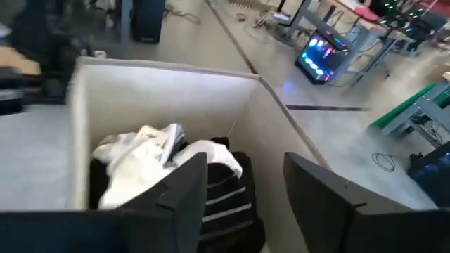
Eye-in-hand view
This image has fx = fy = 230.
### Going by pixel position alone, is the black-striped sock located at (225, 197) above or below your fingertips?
Below

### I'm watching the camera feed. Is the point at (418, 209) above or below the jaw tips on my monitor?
Below

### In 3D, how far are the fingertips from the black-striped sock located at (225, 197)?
Around 20.2 cm

